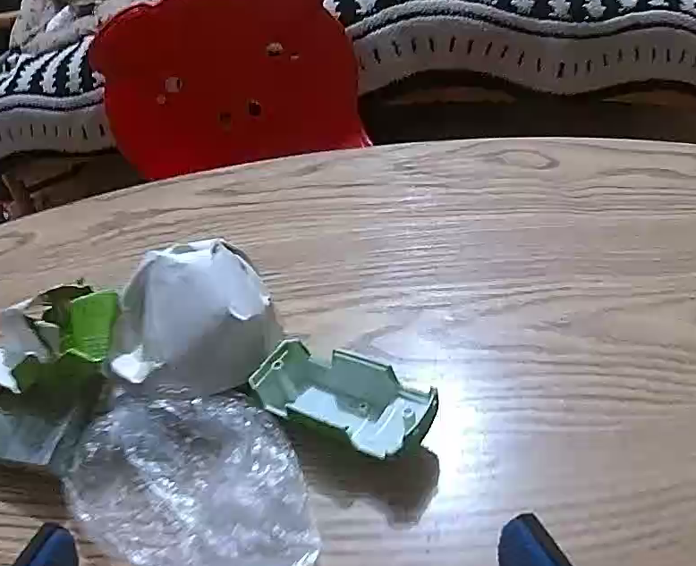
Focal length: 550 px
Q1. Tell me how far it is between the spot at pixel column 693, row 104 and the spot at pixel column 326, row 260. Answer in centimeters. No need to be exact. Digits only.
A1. 91

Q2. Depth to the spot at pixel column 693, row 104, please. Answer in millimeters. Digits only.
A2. 840

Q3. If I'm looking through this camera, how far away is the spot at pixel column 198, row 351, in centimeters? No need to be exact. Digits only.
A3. 22

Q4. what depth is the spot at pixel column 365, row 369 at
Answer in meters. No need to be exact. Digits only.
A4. 0.22

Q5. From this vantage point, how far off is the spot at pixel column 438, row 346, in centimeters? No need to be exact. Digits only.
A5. 26

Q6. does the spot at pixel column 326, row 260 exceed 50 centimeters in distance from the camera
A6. no

